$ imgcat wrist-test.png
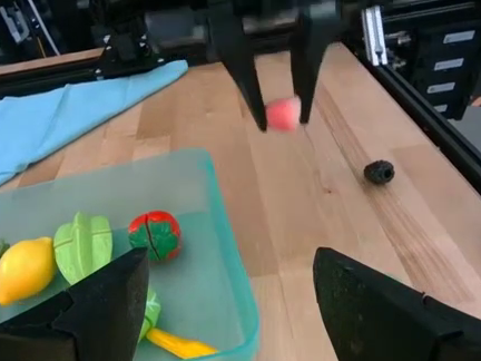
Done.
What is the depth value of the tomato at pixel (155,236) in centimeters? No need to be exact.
Approximately 29 cm.
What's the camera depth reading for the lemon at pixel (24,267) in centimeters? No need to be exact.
Roughly 29 cm from the viewpoint.
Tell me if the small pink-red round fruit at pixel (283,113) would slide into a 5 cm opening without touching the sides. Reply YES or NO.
YES
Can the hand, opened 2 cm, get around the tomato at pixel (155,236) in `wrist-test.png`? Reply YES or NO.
NO
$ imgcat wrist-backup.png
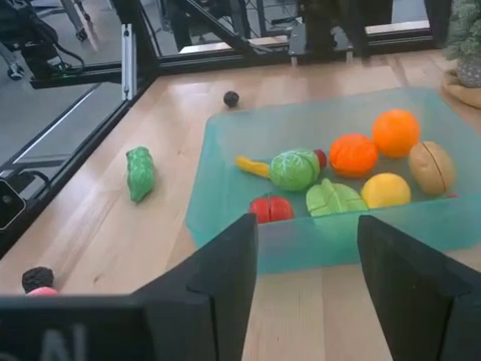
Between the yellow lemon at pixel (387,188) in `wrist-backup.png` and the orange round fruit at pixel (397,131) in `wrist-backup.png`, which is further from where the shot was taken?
My answer is the orange round fruit.
